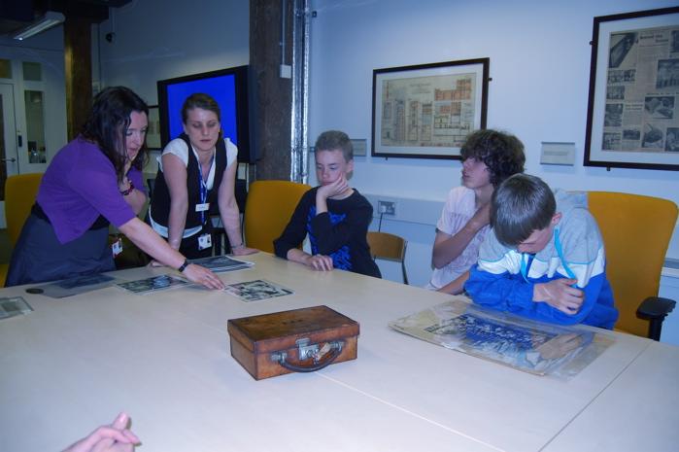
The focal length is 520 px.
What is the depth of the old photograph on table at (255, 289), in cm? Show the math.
Edge pixels: (225, 287), (293, 293)
Actual span ≈ 23.0 cm
Span in pixels = √((293 − 225)² + (293 − 287)²) = 68 px
Depth = focal length × actual span ÷ span in pixels = 520 × 23.0 ÷ 68 = 175.9 cm
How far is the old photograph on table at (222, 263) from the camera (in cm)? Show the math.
Edge pixels: (191, 260), (253, 264)
Actual span ≈ 25.7 cm
Span in pixels = √((253 − 191)² + (264 − 260)²) = 62 px
Depth = focal length × actual span ÷ span in pixels = 520 × 25.7 ÷ 62 = 215.5 cm
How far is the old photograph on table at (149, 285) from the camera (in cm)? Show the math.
Edge pixels: (121, 288), (184, 279)
Actual span ≈ 22.4 cm
Span in pixels = √((184 − 121)² + (288 − 279)²) = 64 px
Depth = focal length × actual span ÷ span in pixels = 520 × 22.4 ÷ 64 = 182.0 cm
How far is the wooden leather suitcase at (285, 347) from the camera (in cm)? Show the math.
Edge pixels: (230, 351), (359, 331)
Actual span ≈ 29.3 cm
Span in pixels = √((359 − 230)² + (351 − 331)²) = 131 px
Depth = focal length × actual span ÷ span in pixels = 520 × 29.3 ÷ 131 = 116.3 cm
